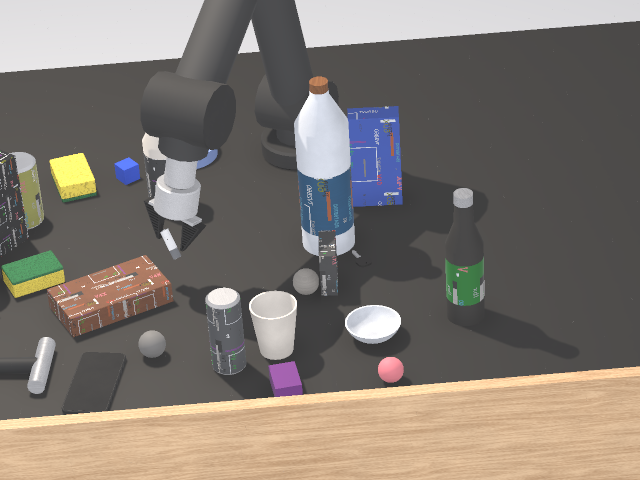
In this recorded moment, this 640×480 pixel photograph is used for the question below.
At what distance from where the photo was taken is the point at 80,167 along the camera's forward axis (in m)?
3.798

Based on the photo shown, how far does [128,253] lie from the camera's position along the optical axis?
142.95 inches

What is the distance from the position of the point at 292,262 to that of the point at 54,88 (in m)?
0.763

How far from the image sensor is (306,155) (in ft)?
11.443

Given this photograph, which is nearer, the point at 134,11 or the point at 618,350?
the point at 618,350

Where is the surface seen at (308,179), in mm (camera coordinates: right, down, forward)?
(-19, -98, 3513)

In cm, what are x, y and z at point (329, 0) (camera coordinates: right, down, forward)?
(2.5, -63.9, 576.8)

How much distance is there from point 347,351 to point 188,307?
0.289 m

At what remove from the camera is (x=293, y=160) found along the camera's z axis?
3.800 meters

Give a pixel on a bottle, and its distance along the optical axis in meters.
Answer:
(464, 264), 3.344 meters

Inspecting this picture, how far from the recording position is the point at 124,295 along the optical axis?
136.53 inches

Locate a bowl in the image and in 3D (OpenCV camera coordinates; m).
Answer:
[373,323], at (0.085, 0.132, 3.422)

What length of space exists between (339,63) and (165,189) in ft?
2.602

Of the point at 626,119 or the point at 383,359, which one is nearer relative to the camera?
the point at 383,359

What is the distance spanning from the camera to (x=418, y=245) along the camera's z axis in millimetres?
3602

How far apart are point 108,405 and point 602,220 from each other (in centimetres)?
91.3

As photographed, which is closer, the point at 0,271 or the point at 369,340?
the point at 369,340

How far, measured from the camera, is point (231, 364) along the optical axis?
332.6 cm

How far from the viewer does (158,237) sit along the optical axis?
138.21 inches
